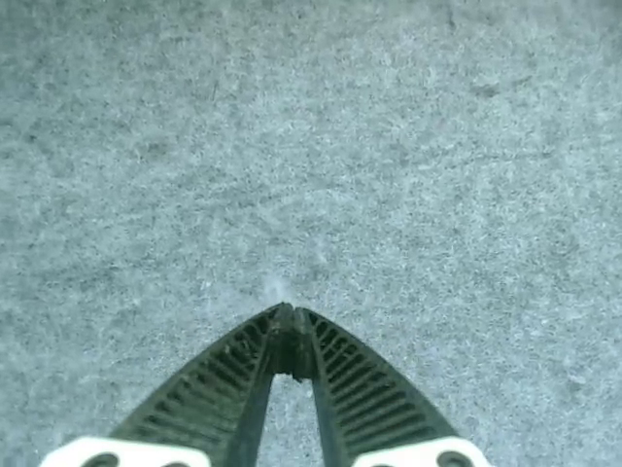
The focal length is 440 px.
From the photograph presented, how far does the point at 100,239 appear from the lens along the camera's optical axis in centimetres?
20.5

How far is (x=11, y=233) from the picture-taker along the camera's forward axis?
20.3 cm

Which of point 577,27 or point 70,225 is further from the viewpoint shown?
point 577,27

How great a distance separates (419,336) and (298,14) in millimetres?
173

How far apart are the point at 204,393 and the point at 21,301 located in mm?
156

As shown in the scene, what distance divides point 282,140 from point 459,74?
0.321 feet

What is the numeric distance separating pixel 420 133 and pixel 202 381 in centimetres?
17.0

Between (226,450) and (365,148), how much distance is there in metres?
0.17

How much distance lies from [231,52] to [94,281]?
0.423ft

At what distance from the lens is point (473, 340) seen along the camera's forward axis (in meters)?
0.21

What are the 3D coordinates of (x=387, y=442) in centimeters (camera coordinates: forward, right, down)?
(8.0, 1.2, 3.8)

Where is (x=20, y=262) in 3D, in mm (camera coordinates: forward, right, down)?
(201, -138, 13)

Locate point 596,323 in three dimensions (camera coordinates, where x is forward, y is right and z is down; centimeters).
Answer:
(21.5, 13.4, 4.4)

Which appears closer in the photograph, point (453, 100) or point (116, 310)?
point (116, 310)

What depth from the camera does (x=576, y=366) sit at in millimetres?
213

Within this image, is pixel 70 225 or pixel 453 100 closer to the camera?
pixel 70 225

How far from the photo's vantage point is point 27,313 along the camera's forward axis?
199 millimetres

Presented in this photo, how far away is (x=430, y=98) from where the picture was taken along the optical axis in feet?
0.74

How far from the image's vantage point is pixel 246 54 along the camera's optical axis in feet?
0.73

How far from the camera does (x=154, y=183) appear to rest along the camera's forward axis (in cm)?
21.0

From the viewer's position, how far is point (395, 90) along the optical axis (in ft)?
0.73
